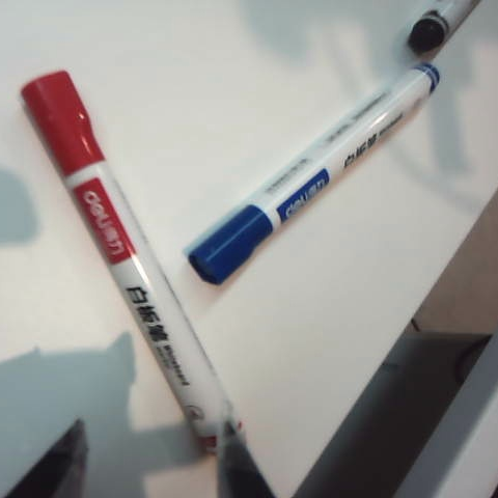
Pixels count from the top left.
### distance from camera to the blue marker seen at (216, 258)?
1. 0.17 meters
2. 0.11 meters
1

### Verify: width of the blue marker seen at (216, 258) > 0.04 meters?
1. No
2. Yes
1

